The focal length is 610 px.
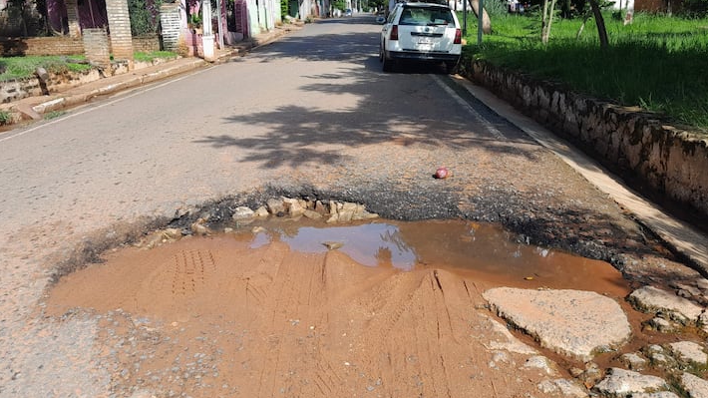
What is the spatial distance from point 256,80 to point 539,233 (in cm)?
998

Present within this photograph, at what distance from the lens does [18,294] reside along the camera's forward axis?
349 centimetres

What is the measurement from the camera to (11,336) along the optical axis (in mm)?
3055

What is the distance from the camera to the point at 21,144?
7659mm

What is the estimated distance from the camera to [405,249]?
4.25 m

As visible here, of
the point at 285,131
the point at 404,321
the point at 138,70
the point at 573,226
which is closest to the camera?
the point at 404,321

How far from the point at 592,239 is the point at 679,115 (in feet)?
6.63

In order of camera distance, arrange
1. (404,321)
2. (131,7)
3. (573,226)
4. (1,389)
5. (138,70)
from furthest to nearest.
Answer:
(131,7)
(138,70)
(573,226)
(404,321)
(1,389)

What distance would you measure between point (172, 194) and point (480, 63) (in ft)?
30.1

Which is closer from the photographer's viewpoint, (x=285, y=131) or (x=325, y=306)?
(x=325, y=306)

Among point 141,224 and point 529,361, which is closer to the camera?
point 529,361

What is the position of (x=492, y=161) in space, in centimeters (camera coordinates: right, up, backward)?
(139, 38, -610)

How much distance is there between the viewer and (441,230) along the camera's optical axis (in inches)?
179

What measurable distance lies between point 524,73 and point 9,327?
8506mm

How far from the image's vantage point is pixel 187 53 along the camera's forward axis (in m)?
20.4

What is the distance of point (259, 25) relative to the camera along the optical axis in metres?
35.3

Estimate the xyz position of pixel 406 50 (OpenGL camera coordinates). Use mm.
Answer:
(1195, 3387, -13843)

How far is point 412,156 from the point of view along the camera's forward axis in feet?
20.7

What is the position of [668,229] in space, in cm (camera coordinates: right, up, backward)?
(228, -22, -437)

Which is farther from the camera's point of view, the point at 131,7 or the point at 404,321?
the point at 131,7

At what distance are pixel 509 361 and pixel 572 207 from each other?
239 cm

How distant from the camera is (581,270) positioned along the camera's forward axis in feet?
12.7

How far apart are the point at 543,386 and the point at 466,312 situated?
0.72m
